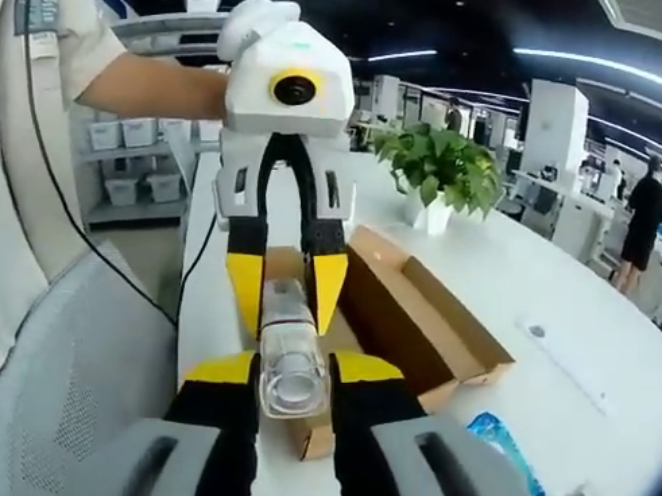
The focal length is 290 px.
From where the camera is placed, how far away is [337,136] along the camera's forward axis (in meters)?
0.18

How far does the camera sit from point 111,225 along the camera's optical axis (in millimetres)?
2117

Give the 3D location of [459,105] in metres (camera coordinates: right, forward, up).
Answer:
(2.681, 4.802, 2.775)

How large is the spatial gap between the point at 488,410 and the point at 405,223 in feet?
2.00

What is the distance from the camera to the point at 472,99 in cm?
487.2

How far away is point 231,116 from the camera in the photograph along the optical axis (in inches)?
5.90

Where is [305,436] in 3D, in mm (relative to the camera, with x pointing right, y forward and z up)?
(-16, 202, -160)

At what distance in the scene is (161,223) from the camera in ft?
7.62

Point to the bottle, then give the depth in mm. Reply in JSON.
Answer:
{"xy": [291, 363], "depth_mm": 106}

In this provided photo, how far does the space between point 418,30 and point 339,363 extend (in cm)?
499.0

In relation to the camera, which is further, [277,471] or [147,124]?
[147,124]

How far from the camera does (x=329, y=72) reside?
12.6 centimetres

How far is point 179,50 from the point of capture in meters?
2.60

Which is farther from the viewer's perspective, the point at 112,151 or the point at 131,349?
the point at 112,151

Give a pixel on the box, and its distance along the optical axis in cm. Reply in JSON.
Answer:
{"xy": [401, 309], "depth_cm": 33.7}

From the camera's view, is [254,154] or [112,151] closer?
[254,154]

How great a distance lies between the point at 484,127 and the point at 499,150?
59.1cm

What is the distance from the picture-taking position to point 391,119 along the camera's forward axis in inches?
224.53

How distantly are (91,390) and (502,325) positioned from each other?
1.991 feet
